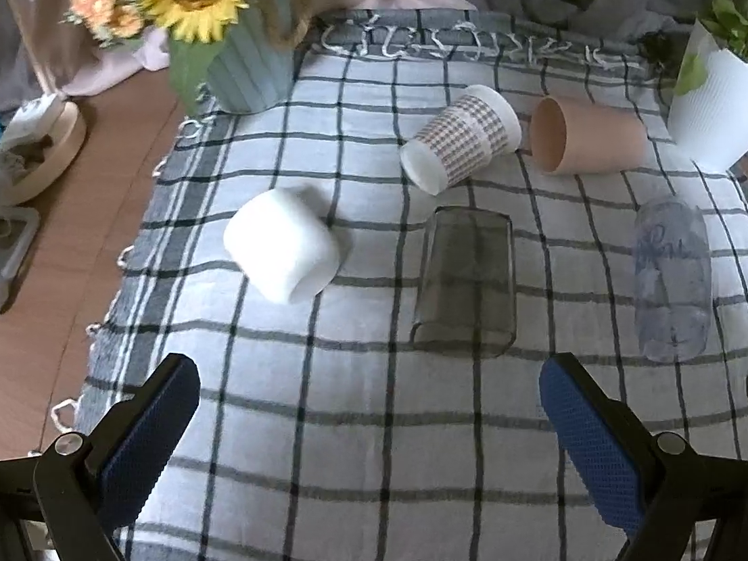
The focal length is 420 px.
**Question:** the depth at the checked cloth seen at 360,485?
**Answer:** Maybe 23.4 cm.

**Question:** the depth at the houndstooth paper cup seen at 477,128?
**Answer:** Maybe 33.0 cm.

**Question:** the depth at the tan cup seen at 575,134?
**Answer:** Maybe 31.8 cm.

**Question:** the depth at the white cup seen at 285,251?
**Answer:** Maybe 27.1 cm.

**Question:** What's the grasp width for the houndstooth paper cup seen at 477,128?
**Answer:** roughly 5.8 cm

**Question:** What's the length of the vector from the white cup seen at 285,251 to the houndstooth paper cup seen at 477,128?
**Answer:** About 18.5 cm, straight-line.

